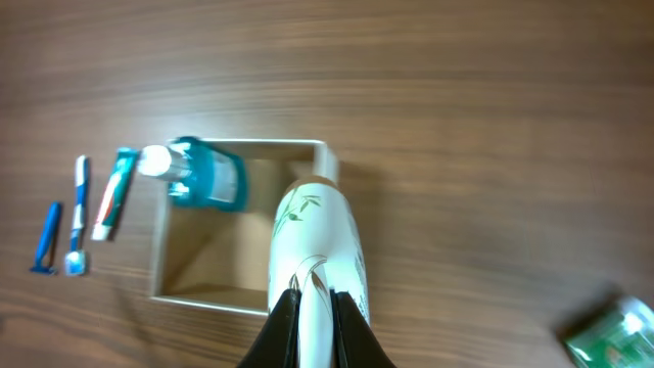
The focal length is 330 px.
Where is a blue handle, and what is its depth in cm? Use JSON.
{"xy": [53, 218], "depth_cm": 52.0}
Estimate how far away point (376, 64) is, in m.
0.458
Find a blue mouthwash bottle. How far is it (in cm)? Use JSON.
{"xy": [202, 172], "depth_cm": 35.5}
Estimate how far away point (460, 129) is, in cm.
42.4
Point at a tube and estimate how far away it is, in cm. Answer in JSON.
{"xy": [128, 154], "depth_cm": 51.0}
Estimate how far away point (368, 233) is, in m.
0.429
